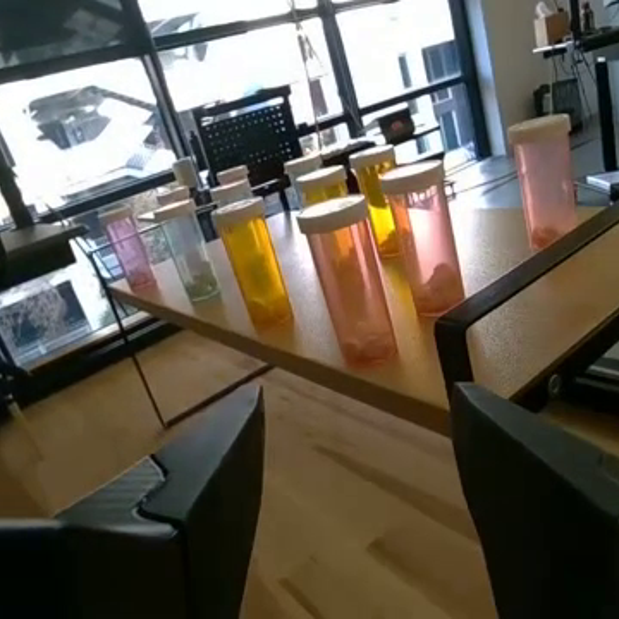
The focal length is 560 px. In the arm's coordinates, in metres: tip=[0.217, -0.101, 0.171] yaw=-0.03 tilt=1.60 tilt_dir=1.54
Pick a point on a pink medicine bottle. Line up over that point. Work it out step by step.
Pink medicine bottle: at (334, 229)
Where the gripper would land: below the picture
Offset right in the picture ≈ 0.001 m
Offset up in the picture ≈ 0.097 m
Picture right, in the arm's axes = (cos(yaw), sin(yaw)) = (cos(-0.03), sin(-0.03)) = (1.000, -0.030)
Picture up, in the arm's axes = (-sin(yaw), cos(yaw)) = (0.030, 1.000)
Move = offset right · picture right + offset up · picture up = 0.001 · (1.000, -0.030) + 0.097 · (0.030, 1.000) = (0.004, 0.097) m
Goal = tip + move = (0.217, -0.101) + (0.004, 0.097) = (0.221, -0.004) m
Length of the move = √(0.004² + 0.097²) = 0.097 m
Lined up to begin with (within 0.02 m)? 0.097 ≥ 0.02, so no
